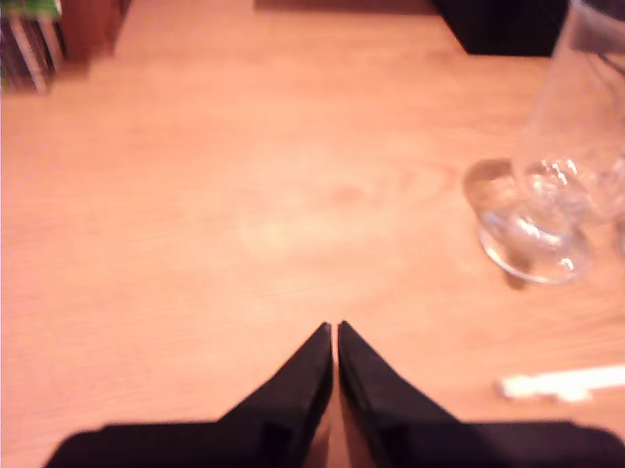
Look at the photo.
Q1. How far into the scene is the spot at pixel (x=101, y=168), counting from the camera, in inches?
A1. 9.8 inches

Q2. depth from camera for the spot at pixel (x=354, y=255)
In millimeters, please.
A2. 212 millimeters

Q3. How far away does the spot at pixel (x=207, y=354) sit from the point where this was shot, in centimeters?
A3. 17.1 centimeters

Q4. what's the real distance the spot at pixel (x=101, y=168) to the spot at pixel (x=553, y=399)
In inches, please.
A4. 9.7 inches

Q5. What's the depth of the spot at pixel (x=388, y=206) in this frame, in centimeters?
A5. 24.0 centimeters

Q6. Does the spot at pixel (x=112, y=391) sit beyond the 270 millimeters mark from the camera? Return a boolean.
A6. false

